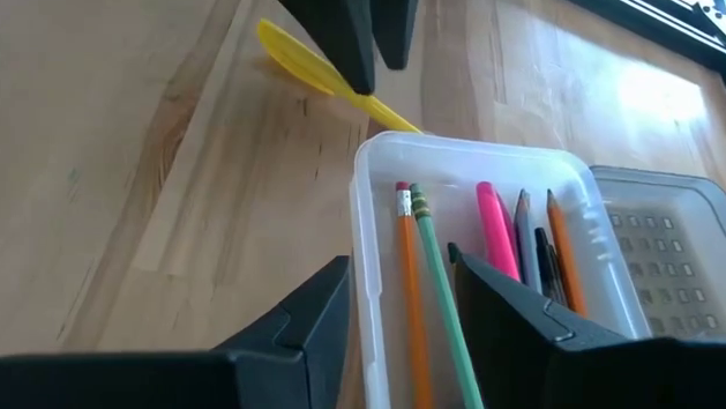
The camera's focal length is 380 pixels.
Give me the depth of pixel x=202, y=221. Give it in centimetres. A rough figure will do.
16 cm
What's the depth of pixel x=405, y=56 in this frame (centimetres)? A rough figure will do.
20 cm
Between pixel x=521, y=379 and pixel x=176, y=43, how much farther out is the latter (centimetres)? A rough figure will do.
13 cm
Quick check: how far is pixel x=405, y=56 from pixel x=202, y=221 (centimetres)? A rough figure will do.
13 cm
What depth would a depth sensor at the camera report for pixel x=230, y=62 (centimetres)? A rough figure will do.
20 cm
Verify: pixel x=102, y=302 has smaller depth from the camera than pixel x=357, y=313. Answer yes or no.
yes
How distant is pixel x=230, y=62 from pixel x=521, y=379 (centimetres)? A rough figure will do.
20 cm
